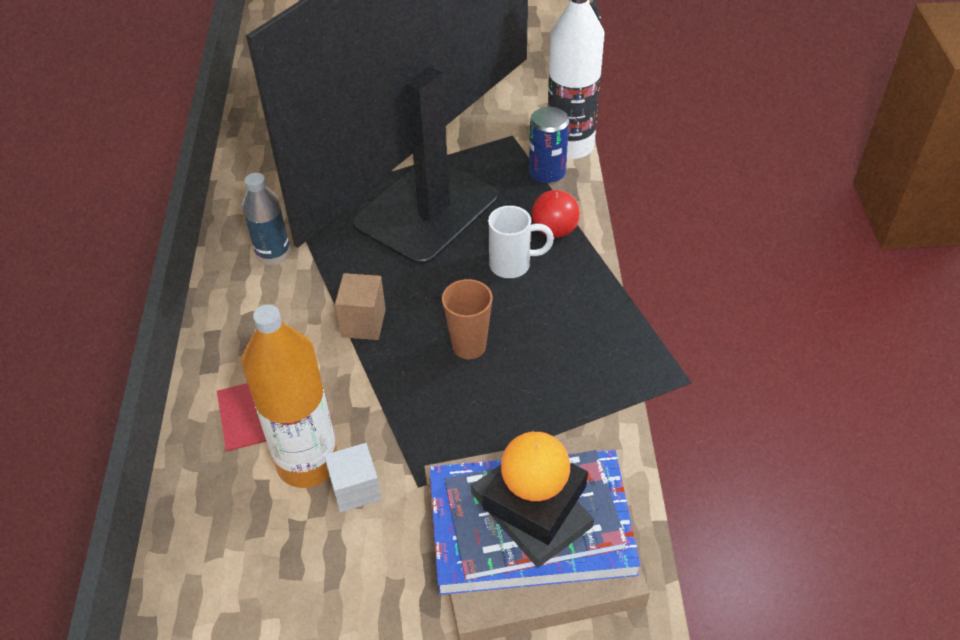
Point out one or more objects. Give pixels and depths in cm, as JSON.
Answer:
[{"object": "cube", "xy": [353, 477], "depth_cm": 129.6}, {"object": "cup", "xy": [468, 327], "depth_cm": 142.2}]

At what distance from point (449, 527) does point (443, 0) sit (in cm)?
76.2

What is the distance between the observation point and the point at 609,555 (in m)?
1.208

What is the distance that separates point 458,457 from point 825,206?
5.189ft

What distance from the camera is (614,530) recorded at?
121.2 centimetres

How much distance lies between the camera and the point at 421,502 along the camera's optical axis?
133.5 centimetres

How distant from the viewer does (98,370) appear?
2262 mm

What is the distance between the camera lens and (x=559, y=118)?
166.7 centimetres

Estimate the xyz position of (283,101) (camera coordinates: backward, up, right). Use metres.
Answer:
(-1.276, 0.281, -0.253)

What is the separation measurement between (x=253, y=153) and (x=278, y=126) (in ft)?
1.801

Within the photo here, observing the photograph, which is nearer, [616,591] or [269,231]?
[616,591]

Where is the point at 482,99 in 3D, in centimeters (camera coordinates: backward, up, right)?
(-190.6, 42.4, 0.5)

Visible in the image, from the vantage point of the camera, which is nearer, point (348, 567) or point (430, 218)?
point (348, 567)

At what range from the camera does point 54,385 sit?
7.338 ft

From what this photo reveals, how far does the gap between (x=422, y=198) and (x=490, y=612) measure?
72.0 cm

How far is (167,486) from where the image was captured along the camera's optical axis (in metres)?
1.359

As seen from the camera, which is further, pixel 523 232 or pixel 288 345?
pixel 523 232

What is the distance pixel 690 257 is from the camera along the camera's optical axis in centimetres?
245.8
